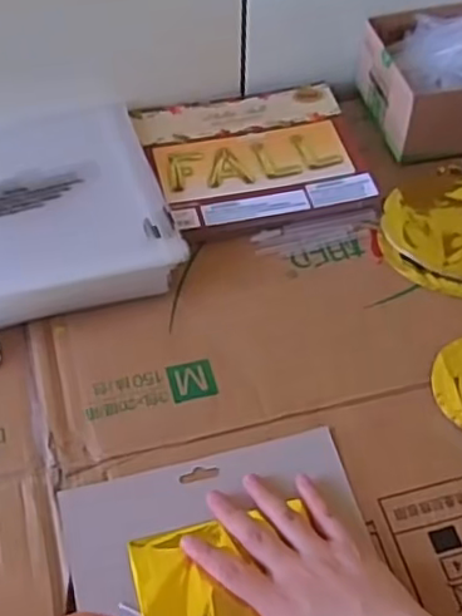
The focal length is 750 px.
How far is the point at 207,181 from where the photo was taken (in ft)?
2.207

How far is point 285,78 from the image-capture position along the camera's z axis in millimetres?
769

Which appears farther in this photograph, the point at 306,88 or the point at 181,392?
the point at 306,88

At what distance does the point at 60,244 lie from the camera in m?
0.610

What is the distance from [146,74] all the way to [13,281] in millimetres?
264

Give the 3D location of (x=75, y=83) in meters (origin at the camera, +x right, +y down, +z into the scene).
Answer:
(-0.145, -0.207, 0.715)

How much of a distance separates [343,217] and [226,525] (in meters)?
0.304

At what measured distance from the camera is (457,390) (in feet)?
1.811

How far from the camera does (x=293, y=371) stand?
564mm

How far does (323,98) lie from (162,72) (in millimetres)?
156

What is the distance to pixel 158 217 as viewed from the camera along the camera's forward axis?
2.046 ft

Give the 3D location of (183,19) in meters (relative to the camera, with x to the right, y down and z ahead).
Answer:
(-0.044, -0.266, 0.724)

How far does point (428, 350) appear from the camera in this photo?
1.882 ft

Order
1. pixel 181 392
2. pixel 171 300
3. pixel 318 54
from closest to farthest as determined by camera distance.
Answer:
pixel 181 392 < pixel 171 300 < pixel 318 54

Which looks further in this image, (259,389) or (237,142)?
(237,142)

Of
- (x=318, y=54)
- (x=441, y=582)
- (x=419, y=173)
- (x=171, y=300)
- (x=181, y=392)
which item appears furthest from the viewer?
(x=318, y=54)

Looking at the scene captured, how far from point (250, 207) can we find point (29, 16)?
25.9cm

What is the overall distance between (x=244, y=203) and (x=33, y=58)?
234mm

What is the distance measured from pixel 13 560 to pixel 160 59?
1.587 ft

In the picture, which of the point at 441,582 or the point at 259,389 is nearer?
the point at 441,582

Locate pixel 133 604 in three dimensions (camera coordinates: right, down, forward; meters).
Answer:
(-0.061, 0.185, 0.449)

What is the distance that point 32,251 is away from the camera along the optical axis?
1.991 ft

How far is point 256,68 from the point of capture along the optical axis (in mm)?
752
